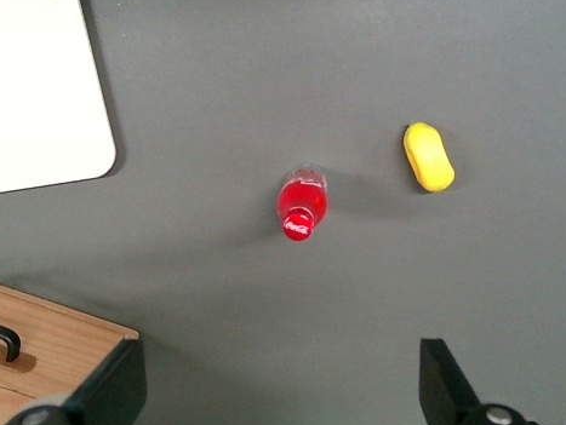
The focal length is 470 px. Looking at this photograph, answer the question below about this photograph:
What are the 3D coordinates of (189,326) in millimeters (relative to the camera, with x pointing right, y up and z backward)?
(-128, -157, -659)

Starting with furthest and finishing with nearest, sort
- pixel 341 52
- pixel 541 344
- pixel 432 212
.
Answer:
pixel 541 344 → pixel 432 212 → pixel 341 52

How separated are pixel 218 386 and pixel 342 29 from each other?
0.51 meters

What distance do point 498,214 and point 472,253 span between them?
6.1cm

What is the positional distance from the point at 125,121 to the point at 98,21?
122 mm

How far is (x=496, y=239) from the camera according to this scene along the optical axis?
59.9 centimetres

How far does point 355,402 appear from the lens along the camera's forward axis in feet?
2.22

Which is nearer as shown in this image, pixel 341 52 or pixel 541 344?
pixel 341 52

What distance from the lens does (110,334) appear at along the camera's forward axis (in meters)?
0.64

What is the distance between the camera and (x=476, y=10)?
1.729 ft

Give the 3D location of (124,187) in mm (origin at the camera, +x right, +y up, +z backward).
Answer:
(-204, 33, -612)

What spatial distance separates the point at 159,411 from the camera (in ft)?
2.29

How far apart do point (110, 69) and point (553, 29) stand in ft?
1.76

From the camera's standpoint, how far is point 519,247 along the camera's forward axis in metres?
0.60

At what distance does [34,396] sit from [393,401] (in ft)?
1.49

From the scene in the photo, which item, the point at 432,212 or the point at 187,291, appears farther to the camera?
the point at 187,291

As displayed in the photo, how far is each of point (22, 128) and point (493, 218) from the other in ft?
2.01

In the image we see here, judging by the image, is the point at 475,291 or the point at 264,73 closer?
the point at 264,73

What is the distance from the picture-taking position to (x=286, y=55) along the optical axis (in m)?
0.55

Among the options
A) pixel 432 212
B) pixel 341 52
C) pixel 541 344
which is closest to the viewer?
pixel 341 52

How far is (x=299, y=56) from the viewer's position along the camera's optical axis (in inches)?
21.81

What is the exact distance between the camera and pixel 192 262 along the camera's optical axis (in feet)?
2.08

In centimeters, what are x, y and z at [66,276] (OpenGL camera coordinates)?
(-29.4, -8.7, -65.0)
